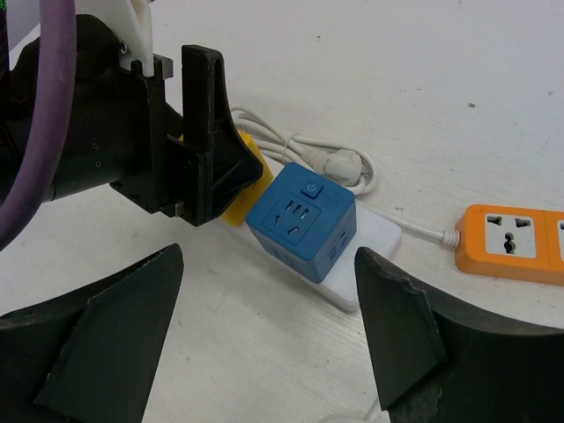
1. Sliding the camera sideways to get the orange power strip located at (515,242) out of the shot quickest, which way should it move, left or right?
left
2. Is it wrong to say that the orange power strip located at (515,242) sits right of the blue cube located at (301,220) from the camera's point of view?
no
